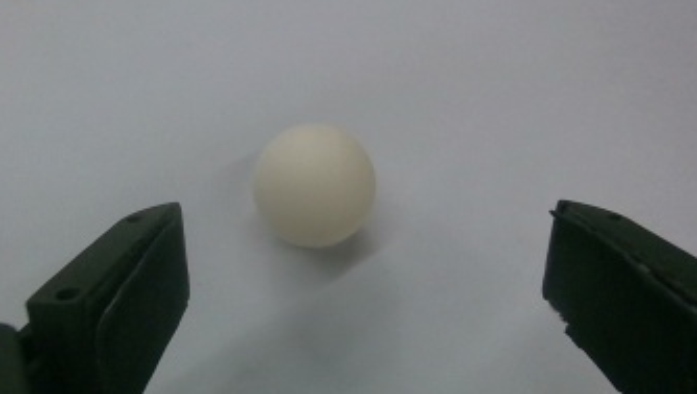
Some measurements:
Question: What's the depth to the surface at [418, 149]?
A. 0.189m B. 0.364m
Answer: A.

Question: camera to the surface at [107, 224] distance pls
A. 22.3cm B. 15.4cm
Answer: B.

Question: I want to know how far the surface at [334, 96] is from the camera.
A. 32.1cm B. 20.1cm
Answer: B.

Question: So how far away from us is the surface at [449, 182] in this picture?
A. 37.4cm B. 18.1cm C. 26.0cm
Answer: B.

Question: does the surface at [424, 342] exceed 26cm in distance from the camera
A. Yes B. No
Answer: B.

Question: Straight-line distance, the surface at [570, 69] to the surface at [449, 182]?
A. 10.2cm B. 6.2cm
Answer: A.

